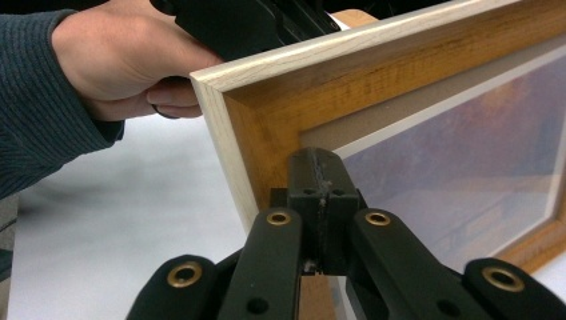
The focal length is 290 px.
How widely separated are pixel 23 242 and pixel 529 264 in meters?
0.428

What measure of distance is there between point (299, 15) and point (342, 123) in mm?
59

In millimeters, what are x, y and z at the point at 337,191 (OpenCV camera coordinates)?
(15, 9, 82)

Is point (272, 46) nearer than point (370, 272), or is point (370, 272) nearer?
point (370, 272)

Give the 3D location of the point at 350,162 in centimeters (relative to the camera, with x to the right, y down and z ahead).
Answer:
(3.1, 0.1, 13.5)

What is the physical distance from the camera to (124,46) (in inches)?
5.65

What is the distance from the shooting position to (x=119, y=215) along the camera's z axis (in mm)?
271

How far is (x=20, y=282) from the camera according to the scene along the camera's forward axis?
9.13 inches

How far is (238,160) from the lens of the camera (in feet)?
0.309

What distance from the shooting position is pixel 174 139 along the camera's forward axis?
1.108 feet

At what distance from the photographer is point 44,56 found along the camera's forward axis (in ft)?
0.508

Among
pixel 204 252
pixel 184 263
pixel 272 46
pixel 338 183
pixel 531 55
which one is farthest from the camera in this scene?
pixel 204 252

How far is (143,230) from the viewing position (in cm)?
26.0

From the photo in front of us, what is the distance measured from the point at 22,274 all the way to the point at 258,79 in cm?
27.9

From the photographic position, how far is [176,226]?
0.262 metres

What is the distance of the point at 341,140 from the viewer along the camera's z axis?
127mm

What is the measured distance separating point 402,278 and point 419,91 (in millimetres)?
125

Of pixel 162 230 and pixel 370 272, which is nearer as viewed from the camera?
pixel 370 272

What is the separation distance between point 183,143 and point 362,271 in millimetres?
297

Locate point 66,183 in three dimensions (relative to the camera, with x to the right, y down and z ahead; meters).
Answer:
(-0.224, 0.025, 0.298)

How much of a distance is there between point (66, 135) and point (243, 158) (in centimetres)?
14.6

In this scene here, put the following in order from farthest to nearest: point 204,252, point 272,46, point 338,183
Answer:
point 204,252 > point 272,46 > point 338,183

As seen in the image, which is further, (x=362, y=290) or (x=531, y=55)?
(x=531, y=55)
